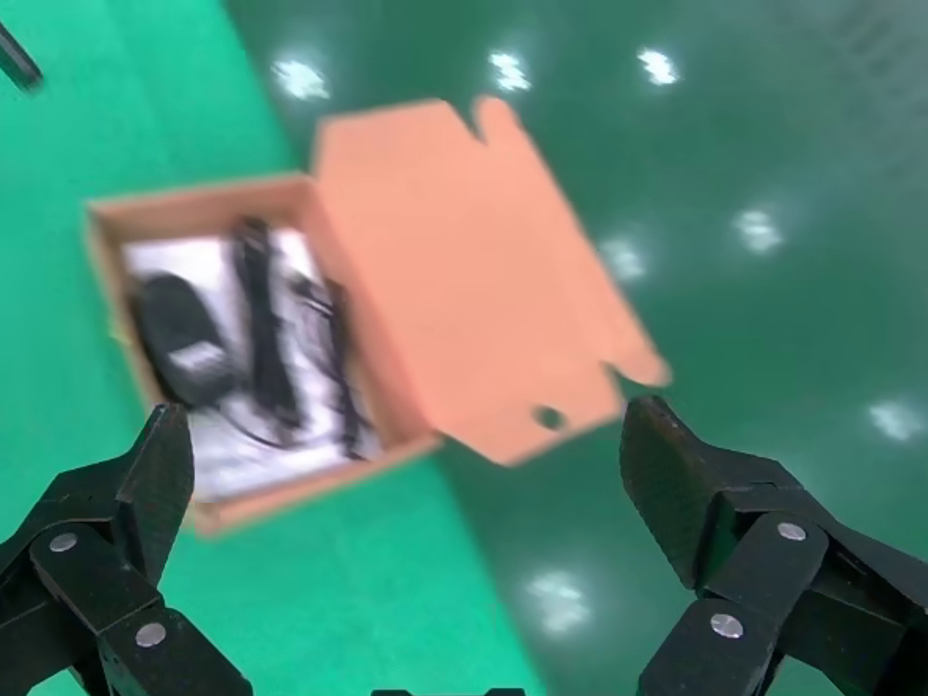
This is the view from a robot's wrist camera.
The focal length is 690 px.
**Can I get the width of the mouse? Report lengths in millimeters.**
51 millimetres.

**I need the length of the mouse. Report lengths in millimeters.**
107 millimetres.

**depth of the mouse
Report lengths in millimeters.**
489 millimetres.

